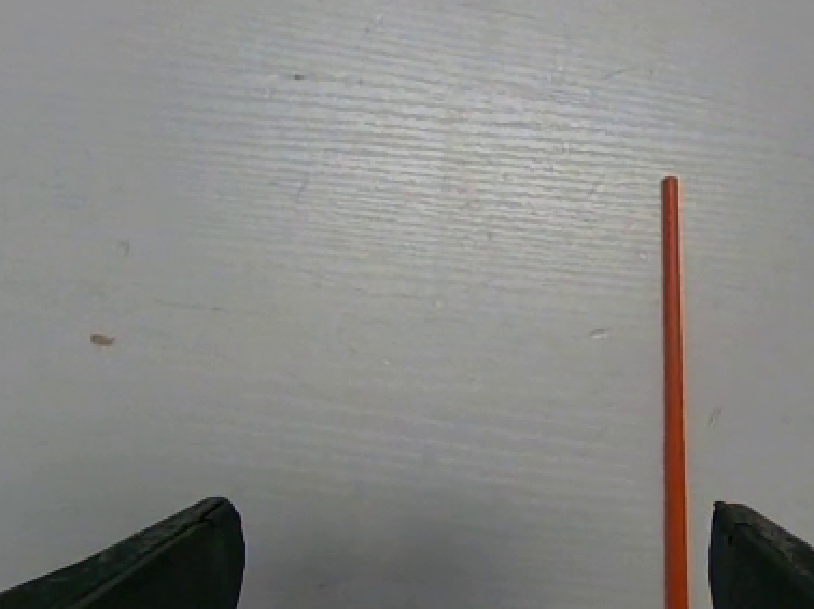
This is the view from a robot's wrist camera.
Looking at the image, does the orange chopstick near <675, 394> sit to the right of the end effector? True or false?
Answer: true
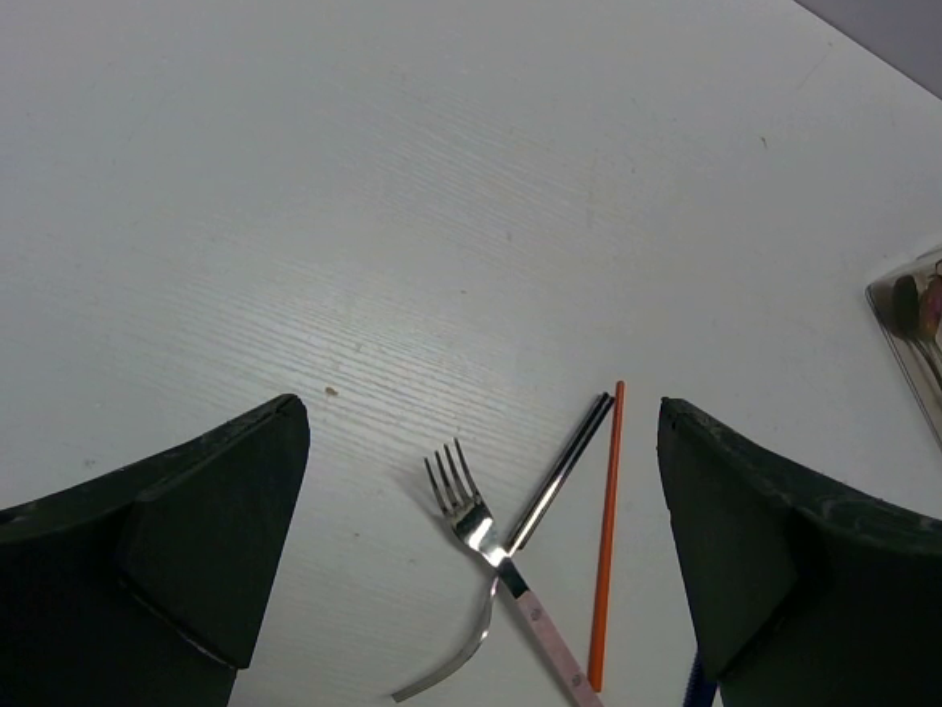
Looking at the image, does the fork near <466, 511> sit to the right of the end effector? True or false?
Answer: false
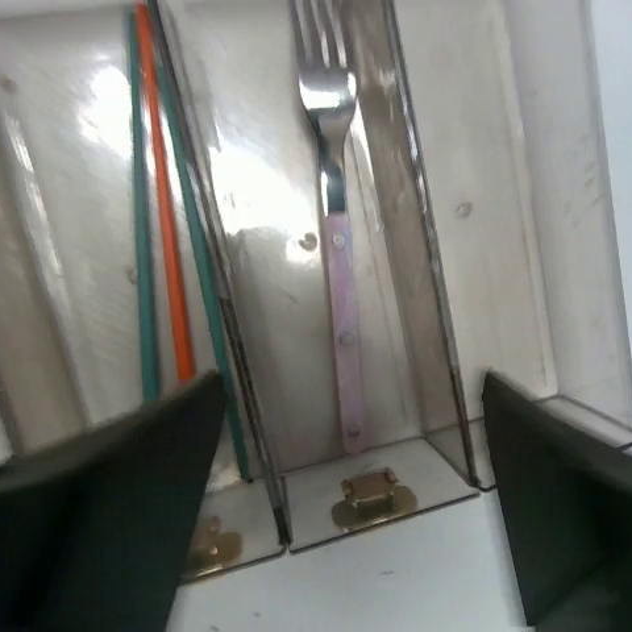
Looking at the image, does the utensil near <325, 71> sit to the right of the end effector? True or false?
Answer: false
